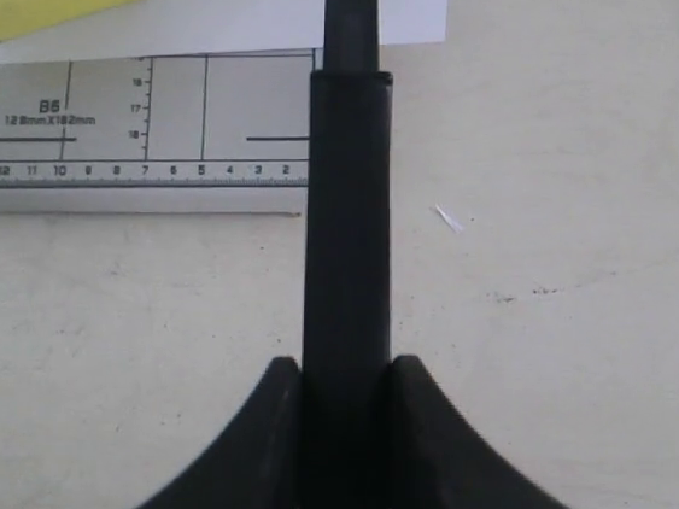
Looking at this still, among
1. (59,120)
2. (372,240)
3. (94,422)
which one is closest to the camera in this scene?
(372,240)

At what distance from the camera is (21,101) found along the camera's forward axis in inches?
8.69

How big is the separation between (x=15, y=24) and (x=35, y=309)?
110mm

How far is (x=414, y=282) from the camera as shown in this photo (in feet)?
0.79

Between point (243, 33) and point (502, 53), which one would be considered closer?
point (243, 33)

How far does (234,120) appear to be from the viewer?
8.51 inches

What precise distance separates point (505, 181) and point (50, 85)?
181 millimetres

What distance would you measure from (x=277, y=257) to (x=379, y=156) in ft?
0.46

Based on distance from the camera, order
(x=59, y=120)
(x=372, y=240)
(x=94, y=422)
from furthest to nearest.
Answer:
1. (x=94, y=422)
2. (x=59, y=120)
3. (x=372, y=240)

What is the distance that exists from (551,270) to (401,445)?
17.2cm

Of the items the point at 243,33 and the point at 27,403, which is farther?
the point at 27,403

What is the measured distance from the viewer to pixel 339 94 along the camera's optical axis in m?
0.11

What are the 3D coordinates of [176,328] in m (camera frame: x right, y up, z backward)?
(-0.066, -0.030, -0.243)

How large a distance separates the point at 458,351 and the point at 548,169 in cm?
8.4

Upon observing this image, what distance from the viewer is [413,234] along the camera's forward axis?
9.61 inches

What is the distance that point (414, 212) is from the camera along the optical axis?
245 mm

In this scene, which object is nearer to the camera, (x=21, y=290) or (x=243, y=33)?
(x=243, y=33)

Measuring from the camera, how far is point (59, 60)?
0.731 ft

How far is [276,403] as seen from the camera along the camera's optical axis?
9.2 centimetres

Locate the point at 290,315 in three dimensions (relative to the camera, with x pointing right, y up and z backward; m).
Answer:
(-0.020, -0.025, -0.242)

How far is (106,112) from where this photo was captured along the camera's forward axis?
0.22 metres

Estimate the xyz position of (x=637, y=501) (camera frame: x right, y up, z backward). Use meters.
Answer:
(0.111, -0.092, -0.225)

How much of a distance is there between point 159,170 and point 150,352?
0.249 feet
